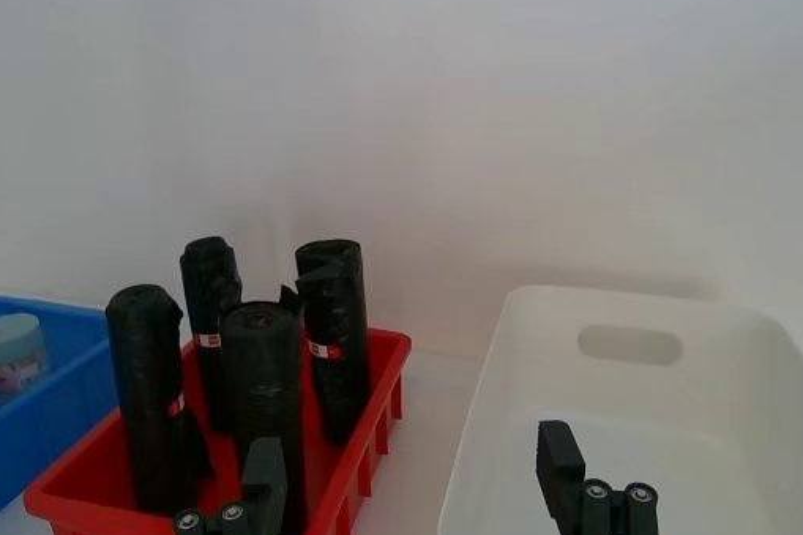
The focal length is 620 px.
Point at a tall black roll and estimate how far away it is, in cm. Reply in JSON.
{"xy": [261, 332], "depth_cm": 33.6}
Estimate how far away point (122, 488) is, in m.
0.413
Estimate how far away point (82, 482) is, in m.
0.381
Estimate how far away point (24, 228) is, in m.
0.716
